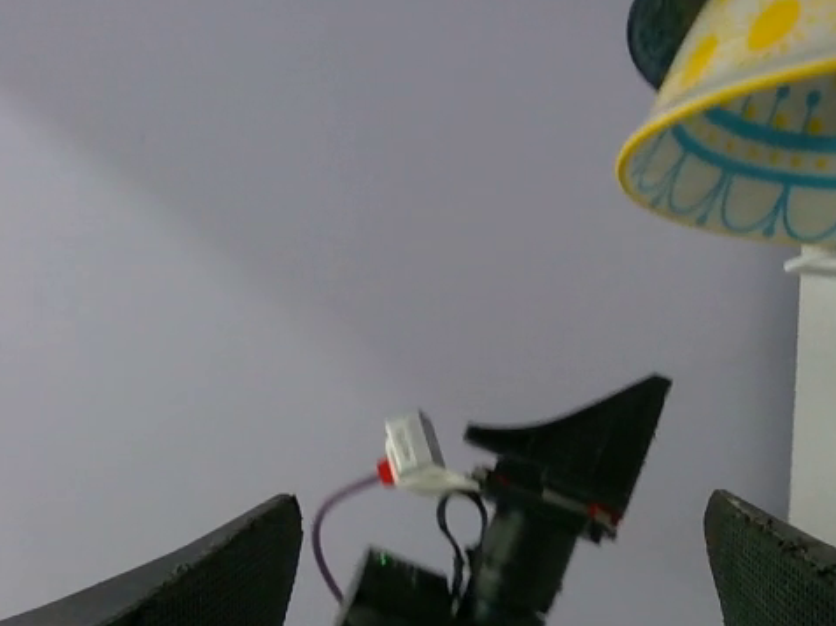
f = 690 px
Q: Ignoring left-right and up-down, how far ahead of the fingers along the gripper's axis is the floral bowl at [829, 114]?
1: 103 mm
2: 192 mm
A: 1
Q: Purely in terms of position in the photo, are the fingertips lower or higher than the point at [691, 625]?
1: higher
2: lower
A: 1
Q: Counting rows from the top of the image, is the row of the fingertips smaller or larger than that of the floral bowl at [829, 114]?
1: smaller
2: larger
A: 2
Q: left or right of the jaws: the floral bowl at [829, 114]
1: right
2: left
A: 1
